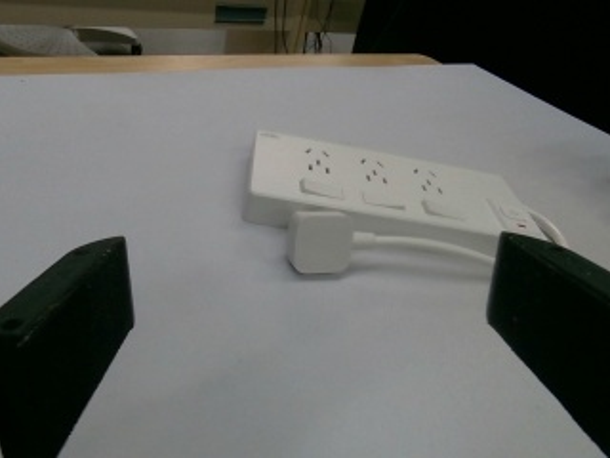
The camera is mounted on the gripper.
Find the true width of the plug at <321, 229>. 38 mm.
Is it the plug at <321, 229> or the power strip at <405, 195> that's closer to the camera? The plug.
